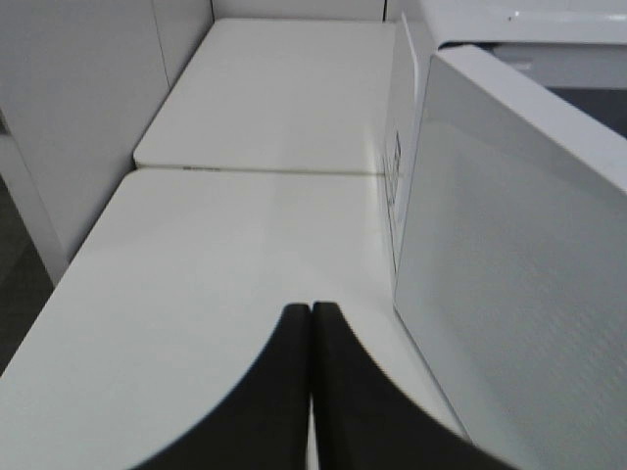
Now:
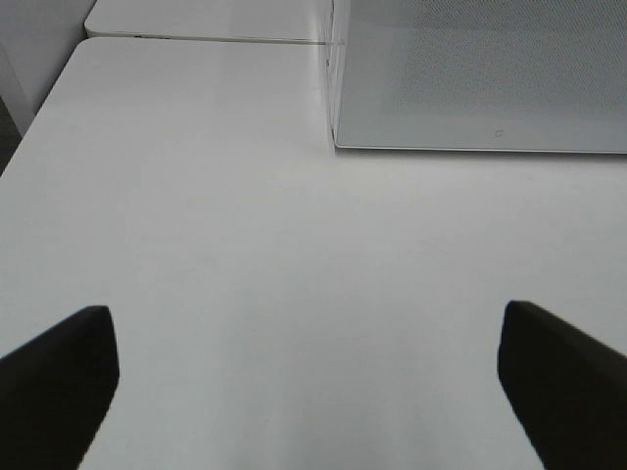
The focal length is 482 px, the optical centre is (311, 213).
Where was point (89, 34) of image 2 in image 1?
[137, 165]
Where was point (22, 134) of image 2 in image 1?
[54, 284]
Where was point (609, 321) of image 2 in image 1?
out of view
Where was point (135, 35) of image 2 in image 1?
[184, 167]
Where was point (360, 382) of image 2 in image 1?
out of view
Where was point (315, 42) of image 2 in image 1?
[374, 174]
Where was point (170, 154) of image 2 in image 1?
[211, 317]
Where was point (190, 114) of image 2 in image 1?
[236, 263]
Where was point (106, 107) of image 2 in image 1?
[145, 254]
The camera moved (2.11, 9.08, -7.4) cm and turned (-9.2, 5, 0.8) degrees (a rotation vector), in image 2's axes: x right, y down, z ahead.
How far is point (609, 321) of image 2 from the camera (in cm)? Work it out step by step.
Same point in image 1: out of view, so can't triangulate
Depth by eye ≈ 40.4 cm
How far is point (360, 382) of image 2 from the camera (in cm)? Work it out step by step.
Same point in image 1: out of view, so can't triangulate
Depth by eye ≈ 36.4 cm
